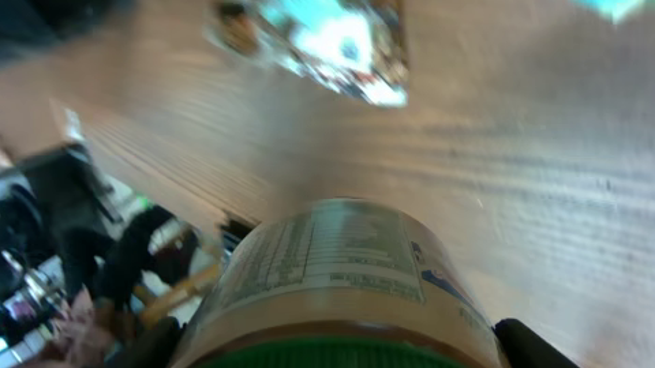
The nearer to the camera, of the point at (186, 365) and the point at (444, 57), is the point at (186, 365).
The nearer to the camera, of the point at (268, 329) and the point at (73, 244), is the point at (268, 329).
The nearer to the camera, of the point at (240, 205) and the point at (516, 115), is the point at (516, 115).
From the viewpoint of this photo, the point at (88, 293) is 1858 mm away.
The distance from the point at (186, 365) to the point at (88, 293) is 2064 mm.
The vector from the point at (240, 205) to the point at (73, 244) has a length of 2000 mm.
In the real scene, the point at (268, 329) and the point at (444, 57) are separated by 226 mm, point to point.
